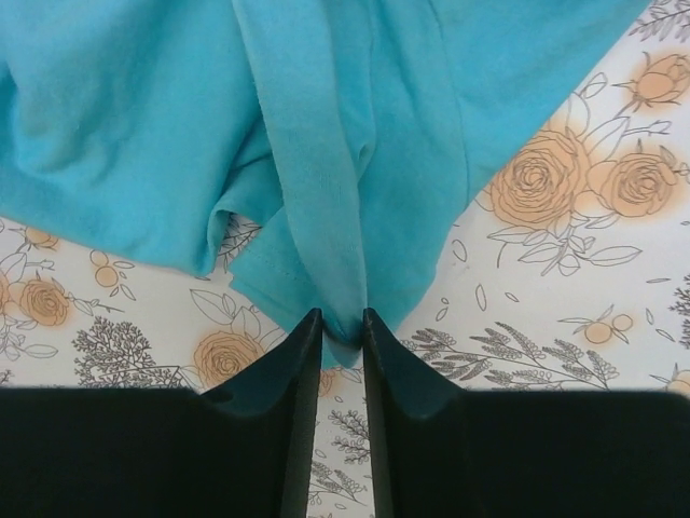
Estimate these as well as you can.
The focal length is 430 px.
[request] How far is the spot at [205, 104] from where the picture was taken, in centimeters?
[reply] ~16.0cm.
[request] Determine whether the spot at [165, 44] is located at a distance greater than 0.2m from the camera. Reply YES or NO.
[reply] NO.
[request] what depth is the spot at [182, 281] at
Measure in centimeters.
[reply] ~21.1cm.
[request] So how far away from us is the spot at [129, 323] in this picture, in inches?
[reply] ~8.7in.
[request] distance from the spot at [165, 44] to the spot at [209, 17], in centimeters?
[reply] ~1.9cm.
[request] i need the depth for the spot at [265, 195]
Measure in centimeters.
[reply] ~18.4cm.
